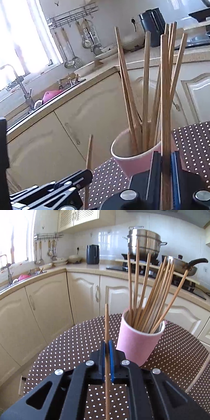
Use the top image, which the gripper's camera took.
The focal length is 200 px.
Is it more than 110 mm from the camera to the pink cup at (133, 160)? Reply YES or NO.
YES

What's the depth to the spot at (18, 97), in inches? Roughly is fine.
57 in

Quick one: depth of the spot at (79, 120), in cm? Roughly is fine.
107 cm

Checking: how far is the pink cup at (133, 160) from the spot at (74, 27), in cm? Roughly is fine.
156 cm

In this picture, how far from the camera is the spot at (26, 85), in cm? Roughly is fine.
147 cm

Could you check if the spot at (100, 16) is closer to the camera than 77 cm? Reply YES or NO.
NO

